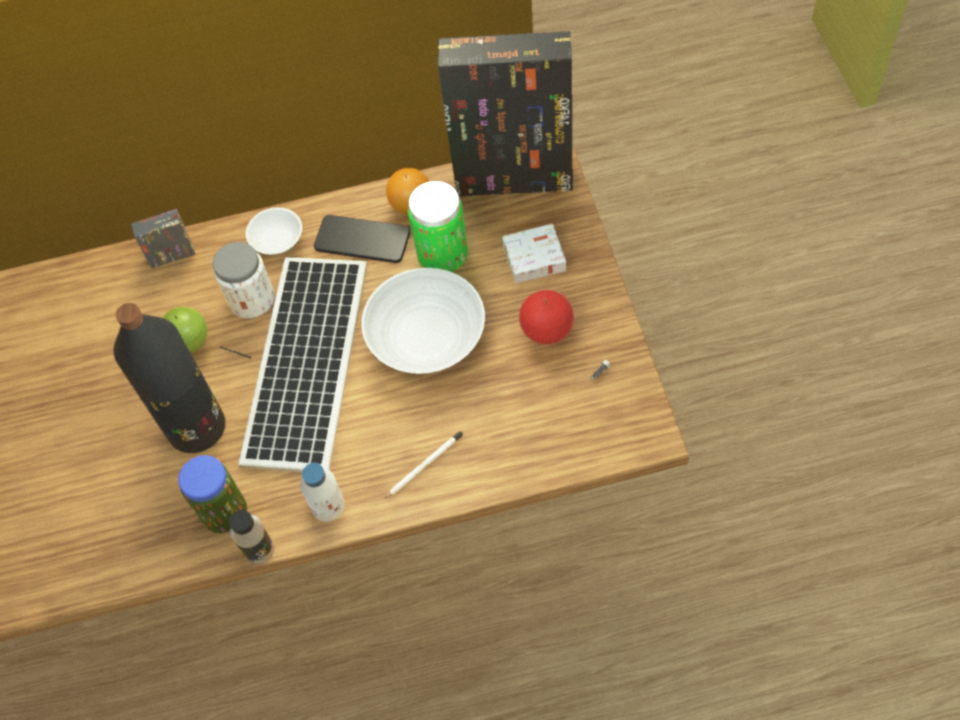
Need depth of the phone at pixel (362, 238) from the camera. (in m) 1.90
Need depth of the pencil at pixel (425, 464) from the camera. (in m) 1.70
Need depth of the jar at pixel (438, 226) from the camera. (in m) 1.76
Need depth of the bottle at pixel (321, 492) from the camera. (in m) 1.61
